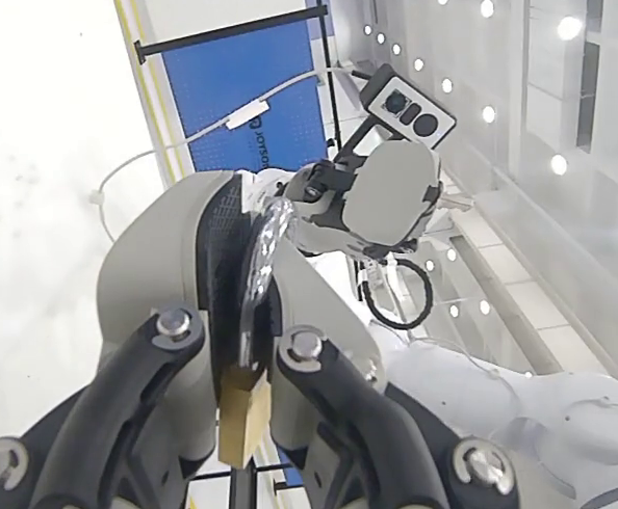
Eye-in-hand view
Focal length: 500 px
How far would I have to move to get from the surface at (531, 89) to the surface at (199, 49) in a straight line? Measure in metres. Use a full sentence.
From the surface at (531, 89) to the surface at (199, 49) it is 4.607m.
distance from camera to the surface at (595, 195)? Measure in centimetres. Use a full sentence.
The surface at (595, 195) appears at a camera distance of 547.1cm.
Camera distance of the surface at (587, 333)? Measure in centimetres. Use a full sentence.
The surface at (587, 333) sits 575.6cm from the camera.
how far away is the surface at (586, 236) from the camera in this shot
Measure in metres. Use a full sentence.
The depth of the surface at (586, 236) is 5.697m.
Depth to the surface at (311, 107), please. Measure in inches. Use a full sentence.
From the lens, the surface at (311, 107) is about 120.0in away.
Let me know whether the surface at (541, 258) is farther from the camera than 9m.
No.
